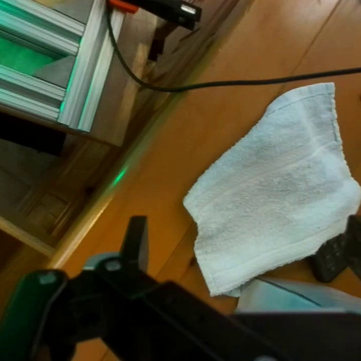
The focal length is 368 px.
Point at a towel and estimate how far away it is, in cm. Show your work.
Pixel: (272, 190)
Edges: (243, 136), (308, 256)
Span in pixels = √((308 − 243)² + (256 − 136)²) = 136 px
Actual span ≈ 13.7 cm
Depth = focal length × actual span / span in pixels = 368 × 13.7 / 136 = 37.1 cm
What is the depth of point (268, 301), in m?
0.352
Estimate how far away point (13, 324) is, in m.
0.090
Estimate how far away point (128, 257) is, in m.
0.124
